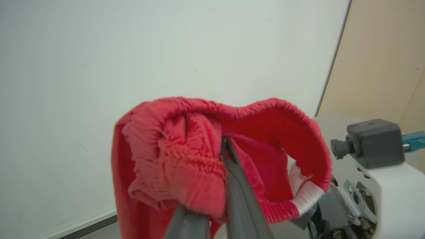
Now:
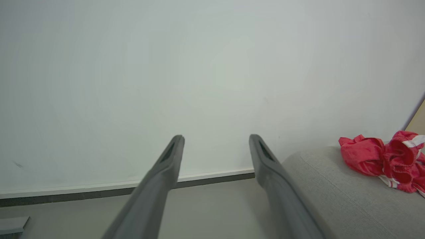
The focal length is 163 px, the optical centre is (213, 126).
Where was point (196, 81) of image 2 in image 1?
[114, 107]
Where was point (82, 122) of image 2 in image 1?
out of view
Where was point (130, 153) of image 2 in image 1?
[52, 203]
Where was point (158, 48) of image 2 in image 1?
[57, 81]
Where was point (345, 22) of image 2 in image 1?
[249, 32]
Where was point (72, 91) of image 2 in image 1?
out of view
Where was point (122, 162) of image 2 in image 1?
[44, 215]
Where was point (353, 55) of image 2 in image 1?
[262, 59]
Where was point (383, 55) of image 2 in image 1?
[287, 55]
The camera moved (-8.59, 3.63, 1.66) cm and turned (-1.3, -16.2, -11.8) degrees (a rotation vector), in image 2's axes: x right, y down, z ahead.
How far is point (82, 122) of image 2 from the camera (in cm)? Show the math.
Same point in image 1: out of view, so can't triangulate
Depth ≈ 50.8 cm
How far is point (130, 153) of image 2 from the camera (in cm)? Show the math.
Same point in image 1: (52, 203)
Lens distortion: too large to triangulate
Depth ≈ 60.8 cm
